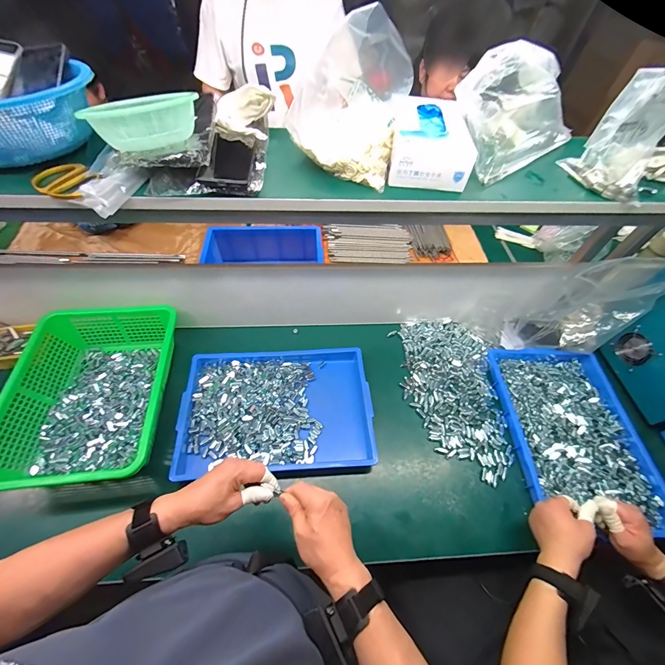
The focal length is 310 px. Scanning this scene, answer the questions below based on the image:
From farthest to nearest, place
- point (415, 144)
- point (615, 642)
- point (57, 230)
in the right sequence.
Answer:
point (57, 230)
point (615, 642)
point (415, 144)

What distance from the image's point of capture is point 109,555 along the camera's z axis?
368 mm

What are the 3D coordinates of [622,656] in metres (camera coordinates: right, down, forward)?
(0.485, 0.542, 0.512)

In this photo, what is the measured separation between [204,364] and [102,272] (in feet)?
0.994

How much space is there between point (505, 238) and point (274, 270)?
0.919 metres

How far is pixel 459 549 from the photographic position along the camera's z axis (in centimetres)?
60.3

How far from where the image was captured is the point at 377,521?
0.623m

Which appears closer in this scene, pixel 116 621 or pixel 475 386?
pixel 116 621

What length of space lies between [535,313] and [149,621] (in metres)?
1.023

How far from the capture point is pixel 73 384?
73.4cm

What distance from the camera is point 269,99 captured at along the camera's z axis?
57.8cm

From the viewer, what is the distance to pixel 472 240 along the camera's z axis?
1.125m

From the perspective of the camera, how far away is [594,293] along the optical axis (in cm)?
82.3

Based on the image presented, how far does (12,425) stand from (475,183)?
100.0 cm

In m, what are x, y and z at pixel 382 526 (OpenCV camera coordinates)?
(0.101, 0.392, 0.619)

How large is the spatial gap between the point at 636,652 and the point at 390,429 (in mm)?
545

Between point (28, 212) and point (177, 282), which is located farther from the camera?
point (177, 282)

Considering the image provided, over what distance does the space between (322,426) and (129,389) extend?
450mm

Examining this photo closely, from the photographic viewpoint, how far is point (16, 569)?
332 mm

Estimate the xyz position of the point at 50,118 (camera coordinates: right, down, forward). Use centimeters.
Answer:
(-42.6, -32.2, 46.1)

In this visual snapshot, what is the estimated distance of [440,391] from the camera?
78.2cm

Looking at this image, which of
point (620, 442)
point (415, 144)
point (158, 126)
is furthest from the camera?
point (620, 442)

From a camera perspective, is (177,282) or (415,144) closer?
(415,144)
